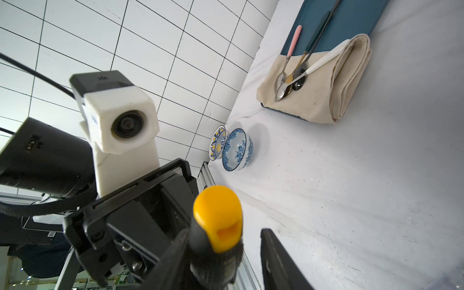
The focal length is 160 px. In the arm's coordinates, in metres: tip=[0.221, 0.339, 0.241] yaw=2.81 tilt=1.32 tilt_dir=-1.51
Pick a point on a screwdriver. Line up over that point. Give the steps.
Screwdriver: pixel (215, 240)
Where the gripper would land: (383, 259)
Gap right in the picture ≈ 0.022 m, after correcting for the viewing angle (in raw pixels, the point is left of the landing spot)
Gap up in the picture ≈ -0.006 m, after correcting for the viewing angle (in raw pixels, the point is above the landing spot)
Picture right, in the arm's axes = (cos(yaw), sin(yaw)) = (cos(2.81), sin(2.81)) = (-0.946, 0.326)
Picture up, in the arm's axes = (-sin(yaw), cos(yaw)) = (-0.326, -0.946)
Move = gap right · picture right + gap up · picture up = 0.022 · (-0.946, 0.326) + (-0.006) · (-0.326, -0.946) = (-0.019, 0.013) m
Goal = tip + move = (0.221, 0.339) + (-0.019, 0.013) = (0.202, 0.352) m
Distance to move = √((-0.019)² + 0.013²) = 0.023 m
Lined up before moving (within 0.02 m)? 0.023 ≥ 0.02, so no
